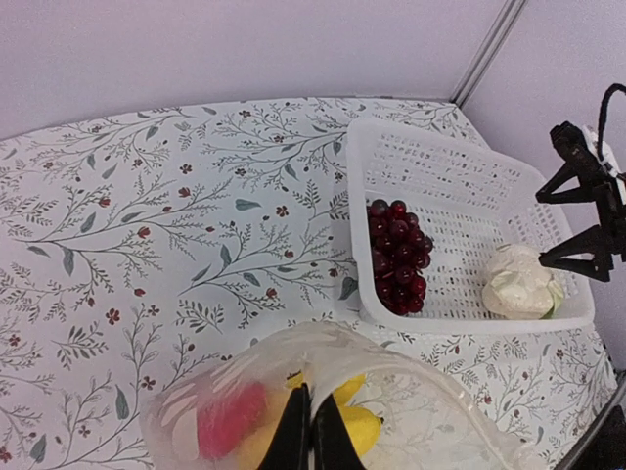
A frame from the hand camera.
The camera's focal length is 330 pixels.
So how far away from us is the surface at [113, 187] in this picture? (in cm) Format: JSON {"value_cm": 37.5}
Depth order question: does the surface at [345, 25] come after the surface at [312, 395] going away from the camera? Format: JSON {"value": true}
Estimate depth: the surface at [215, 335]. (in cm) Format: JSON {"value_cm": 31.5}
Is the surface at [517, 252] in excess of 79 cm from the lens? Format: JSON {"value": false}
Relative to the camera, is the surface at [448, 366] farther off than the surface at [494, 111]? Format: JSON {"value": false}
